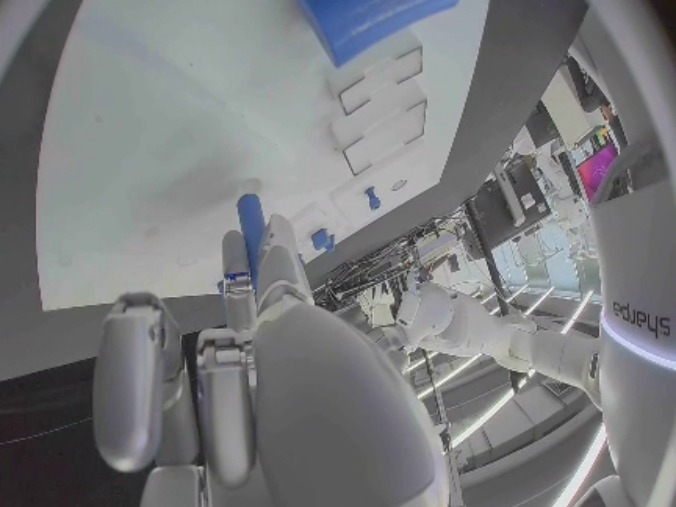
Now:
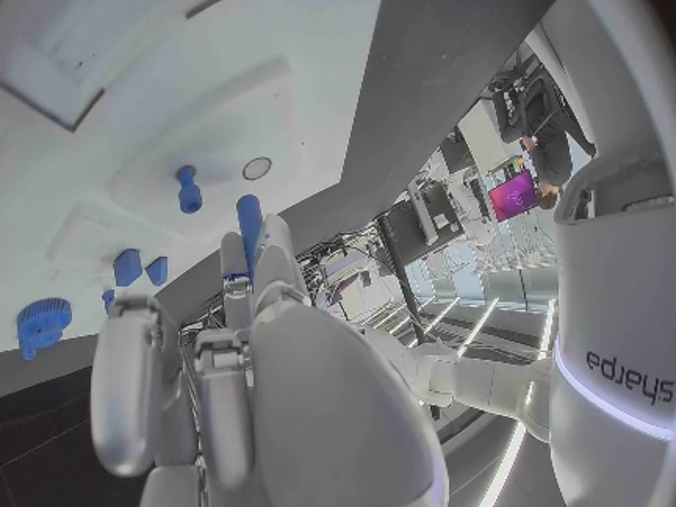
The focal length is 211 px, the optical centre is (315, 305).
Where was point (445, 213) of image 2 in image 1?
[531, 192]
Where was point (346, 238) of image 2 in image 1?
[438, 222]
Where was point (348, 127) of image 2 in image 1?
[446, 155]
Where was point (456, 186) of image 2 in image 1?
[544, 161]
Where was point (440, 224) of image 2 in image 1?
[527, 204]
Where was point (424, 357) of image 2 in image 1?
[506, 325]
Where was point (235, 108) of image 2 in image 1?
[398, 160]
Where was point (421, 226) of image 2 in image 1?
[508, 207]
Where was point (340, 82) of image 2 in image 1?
[443, 138]
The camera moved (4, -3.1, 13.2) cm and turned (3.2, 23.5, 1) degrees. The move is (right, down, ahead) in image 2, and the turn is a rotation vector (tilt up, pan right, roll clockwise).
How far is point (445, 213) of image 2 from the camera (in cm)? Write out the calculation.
In image 1: (531, 192)
Lens distortion: too large to triangulate
Depth by eye ≈ 114.1 cm
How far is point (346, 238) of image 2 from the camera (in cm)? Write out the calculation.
In image 1: (438, 222)
Lens distortion: too large to triangulate
Depth by eye ≈ 57.2 cm
